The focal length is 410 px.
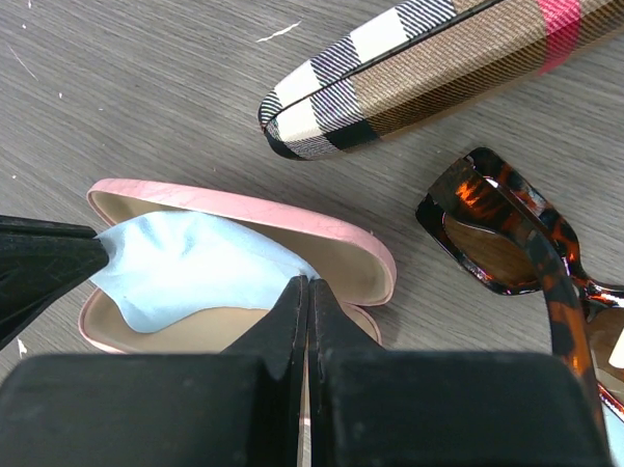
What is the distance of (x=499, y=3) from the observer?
0.122m

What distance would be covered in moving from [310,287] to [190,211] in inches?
3.03

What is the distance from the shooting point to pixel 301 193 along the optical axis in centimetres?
21.4

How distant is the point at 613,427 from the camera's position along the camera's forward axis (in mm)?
172

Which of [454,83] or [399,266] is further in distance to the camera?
[399,266]

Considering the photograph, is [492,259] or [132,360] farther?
[492,259]

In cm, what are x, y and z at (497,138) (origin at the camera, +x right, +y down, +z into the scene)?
(8.2, -4.2, 17.9)

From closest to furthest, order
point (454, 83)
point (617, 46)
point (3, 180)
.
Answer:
1. point (454, 83)
2. point (617, 46)
3. point (3, 180)

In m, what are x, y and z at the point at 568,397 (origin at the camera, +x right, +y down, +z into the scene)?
(0.020, 0.013, 0.031)

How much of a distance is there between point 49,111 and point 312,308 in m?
0.260

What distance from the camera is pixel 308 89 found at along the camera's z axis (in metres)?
0.145

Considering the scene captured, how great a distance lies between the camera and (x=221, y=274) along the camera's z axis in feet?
0.606

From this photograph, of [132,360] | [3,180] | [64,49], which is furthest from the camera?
[3,180]

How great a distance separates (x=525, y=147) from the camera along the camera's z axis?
0.577 ft

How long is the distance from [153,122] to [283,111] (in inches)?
5.03

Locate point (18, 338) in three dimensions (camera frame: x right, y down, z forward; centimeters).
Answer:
(-22.3, 8.0, 30.6)

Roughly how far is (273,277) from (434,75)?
9.6cm

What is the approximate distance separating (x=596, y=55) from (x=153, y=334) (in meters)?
0.241

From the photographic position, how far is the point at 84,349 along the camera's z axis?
282 millimetres

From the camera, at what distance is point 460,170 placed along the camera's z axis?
0.552 feet

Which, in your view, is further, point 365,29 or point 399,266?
point 399,266

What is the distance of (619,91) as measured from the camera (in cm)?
16.2

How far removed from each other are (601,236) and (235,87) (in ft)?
0.623
